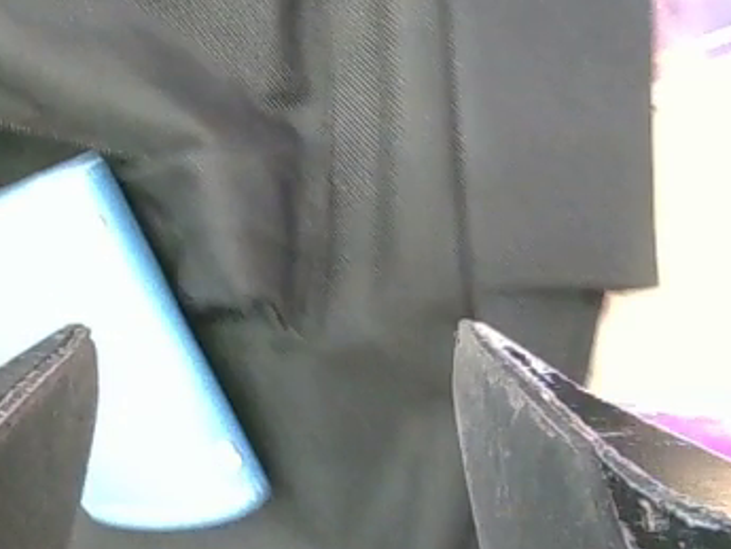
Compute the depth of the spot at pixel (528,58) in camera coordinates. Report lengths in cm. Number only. 22.7
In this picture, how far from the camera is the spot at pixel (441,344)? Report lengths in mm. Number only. 218
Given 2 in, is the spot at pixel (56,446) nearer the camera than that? No
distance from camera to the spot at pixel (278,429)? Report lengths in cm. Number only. 23.6
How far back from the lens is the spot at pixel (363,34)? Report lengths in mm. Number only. 221
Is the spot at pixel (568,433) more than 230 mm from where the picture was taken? No
